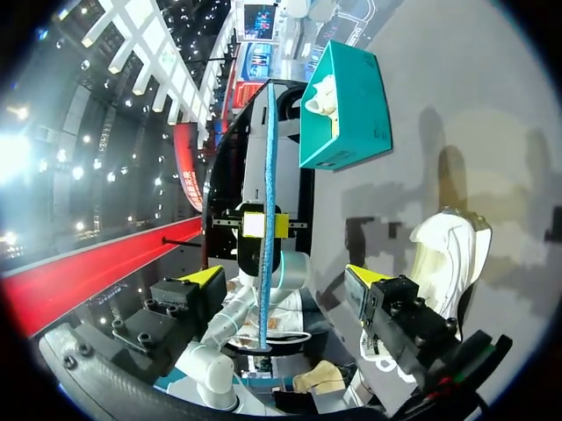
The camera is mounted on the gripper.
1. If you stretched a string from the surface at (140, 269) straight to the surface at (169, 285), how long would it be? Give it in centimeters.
676.0 centimeters.
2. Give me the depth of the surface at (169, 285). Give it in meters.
0.070 meters.
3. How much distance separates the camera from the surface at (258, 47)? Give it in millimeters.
5620 millimeters.
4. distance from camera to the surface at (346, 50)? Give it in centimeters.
34.1 centimeters.
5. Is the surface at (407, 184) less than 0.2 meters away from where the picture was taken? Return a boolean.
False
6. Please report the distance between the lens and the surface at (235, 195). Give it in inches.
106.7 inches.
